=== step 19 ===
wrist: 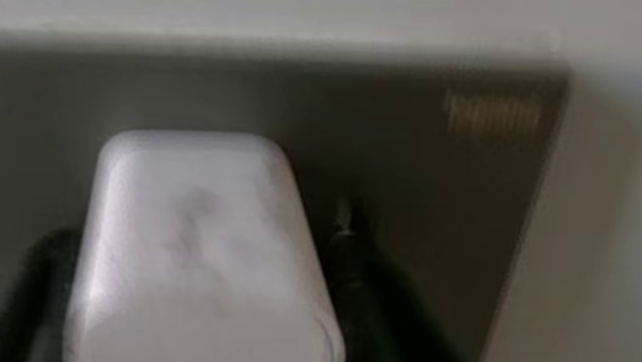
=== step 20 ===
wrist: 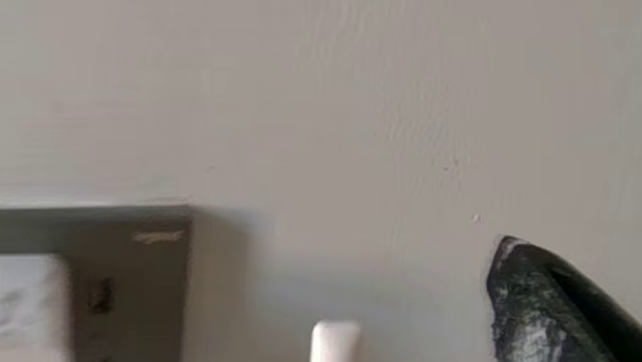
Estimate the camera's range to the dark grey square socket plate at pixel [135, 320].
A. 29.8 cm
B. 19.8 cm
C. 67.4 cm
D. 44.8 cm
A

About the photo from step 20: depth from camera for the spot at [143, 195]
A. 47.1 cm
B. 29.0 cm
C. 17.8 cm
B

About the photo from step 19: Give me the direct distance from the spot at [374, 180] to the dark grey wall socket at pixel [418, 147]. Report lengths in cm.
0.8 cm

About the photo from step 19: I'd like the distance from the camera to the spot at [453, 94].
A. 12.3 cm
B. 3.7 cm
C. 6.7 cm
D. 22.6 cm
A

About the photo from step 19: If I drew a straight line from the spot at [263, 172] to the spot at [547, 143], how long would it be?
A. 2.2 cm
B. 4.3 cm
B

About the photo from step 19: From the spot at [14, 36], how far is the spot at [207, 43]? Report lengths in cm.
2.9 cm

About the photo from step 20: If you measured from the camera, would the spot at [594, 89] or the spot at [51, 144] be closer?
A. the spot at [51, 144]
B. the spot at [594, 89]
A

